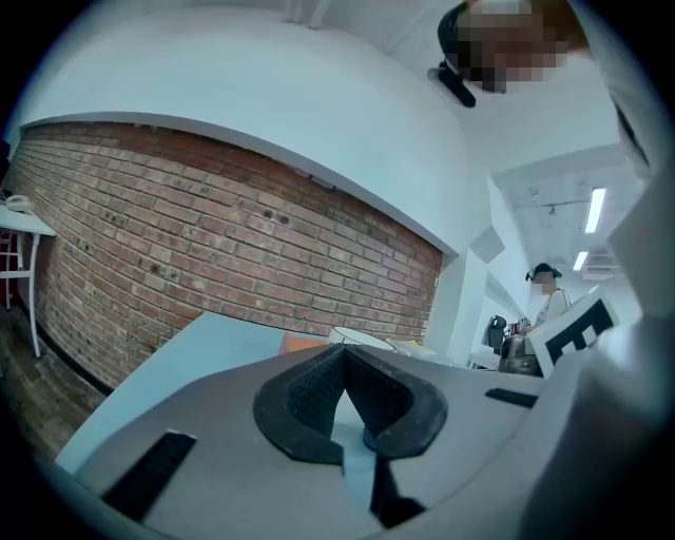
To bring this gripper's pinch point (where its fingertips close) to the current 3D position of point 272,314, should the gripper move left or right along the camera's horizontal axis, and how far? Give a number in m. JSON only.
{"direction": "left", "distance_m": 0.277}

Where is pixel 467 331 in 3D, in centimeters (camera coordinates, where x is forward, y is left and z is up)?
(89.0, -89.3, -43.8)

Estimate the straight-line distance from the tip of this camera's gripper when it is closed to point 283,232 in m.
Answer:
0.596

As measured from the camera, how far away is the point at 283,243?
620 millimetres

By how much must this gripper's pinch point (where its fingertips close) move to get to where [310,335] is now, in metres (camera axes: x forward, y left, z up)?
(0.537, 0.130, -0.235)

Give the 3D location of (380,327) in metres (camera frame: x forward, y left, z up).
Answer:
(0.815, -0.220, -0.316)

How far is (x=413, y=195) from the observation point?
72.5 centimetres

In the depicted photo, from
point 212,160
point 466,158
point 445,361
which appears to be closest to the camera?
point 212,160

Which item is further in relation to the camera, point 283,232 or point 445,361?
point 445,361

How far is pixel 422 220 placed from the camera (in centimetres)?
75.0

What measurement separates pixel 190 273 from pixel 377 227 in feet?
2.822

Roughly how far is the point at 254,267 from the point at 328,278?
310mm

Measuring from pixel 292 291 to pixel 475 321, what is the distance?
1255 mm

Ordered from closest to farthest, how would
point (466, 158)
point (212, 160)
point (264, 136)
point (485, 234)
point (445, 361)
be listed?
1. point (264, 136)
2. point (212, 160)
3. point (445, 361)
4. point (485, 234)
5. point (466, 158)

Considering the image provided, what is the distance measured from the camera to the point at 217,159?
19.41 inches

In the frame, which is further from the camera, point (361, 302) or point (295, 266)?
point (361, 302)

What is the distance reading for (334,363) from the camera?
0.089 meters

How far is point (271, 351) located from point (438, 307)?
1.022 meters

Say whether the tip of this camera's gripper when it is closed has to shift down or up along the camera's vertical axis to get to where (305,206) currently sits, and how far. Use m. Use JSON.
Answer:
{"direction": "up", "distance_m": 0.324}

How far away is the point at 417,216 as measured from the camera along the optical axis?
2.409 feet

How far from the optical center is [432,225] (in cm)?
78.5

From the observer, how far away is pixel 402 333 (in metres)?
0.883

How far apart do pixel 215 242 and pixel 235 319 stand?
1.011ft

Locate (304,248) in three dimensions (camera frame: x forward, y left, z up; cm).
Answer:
(65.4, 14.6, 8.6)

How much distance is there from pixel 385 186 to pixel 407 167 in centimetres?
22.7

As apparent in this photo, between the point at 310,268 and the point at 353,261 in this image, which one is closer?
the point at 310,268

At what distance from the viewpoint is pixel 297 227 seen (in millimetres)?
643
